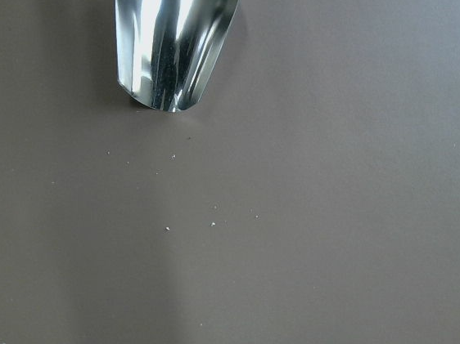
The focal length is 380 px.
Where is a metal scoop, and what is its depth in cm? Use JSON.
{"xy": [174, 26], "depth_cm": 30.9}
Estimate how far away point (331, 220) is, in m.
0.33
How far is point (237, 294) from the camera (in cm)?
32.9
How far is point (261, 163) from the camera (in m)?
0.33
